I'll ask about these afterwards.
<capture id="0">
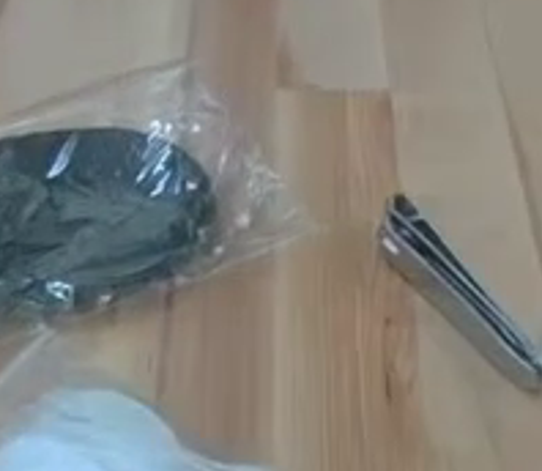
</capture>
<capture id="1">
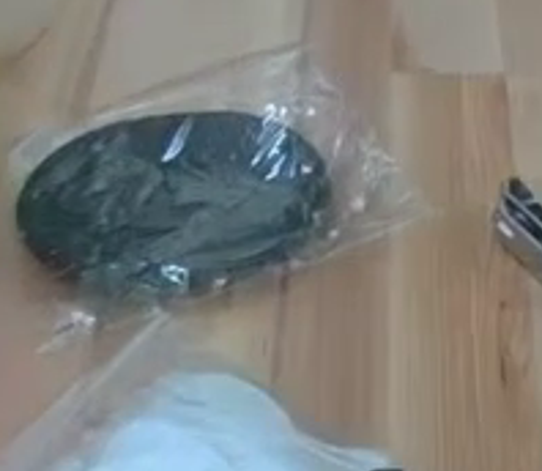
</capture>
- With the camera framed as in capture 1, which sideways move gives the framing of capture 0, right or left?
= right
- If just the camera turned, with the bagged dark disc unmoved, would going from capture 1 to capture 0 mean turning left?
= no
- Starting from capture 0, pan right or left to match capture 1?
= left
